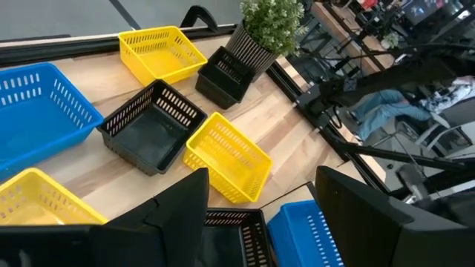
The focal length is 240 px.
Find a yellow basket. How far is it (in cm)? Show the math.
Position in the image: (160, 55)
Edge pixels: (122, 61), (198, 51)
Size in pixels = √((198 - 122)² + (61 - 51)²) = 77 px
Actual size ≈ 16.1 cm
Distance from the camera = focal length · actual size / size in pixels = 240 · 16.1 / 77 = 50.2 cm
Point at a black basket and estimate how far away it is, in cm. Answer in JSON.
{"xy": [147, 130], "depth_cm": 42.5}
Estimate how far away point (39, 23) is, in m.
1.362
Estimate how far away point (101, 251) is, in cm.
3.8
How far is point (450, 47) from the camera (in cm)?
45.4
